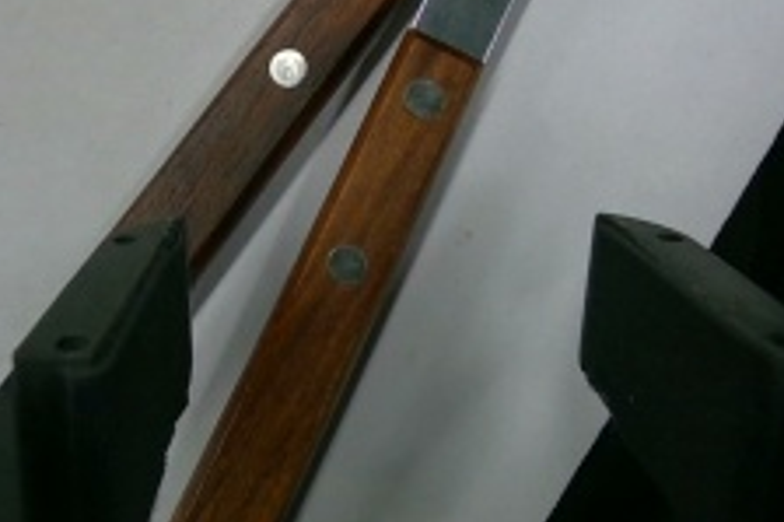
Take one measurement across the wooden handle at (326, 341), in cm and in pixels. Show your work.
Real span ≈ 1.5 cm
Opposite edges: (273, 316), (358, 357)
Span in the image = √((358 - 273)² + (357 - 316)²) = 94 px
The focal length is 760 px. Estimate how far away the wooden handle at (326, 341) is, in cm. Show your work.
Depth = focal length · real span / span in the image = 760 · 1.5 / 94 = 12.1 cm
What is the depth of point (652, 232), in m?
0.09
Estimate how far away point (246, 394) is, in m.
0.12
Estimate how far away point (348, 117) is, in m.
0.13
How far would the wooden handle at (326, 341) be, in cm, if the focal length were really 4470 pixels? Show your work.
Depth = focal length · real span / span in the image = 4470 · 1.5 / 94 = 71.3 cm
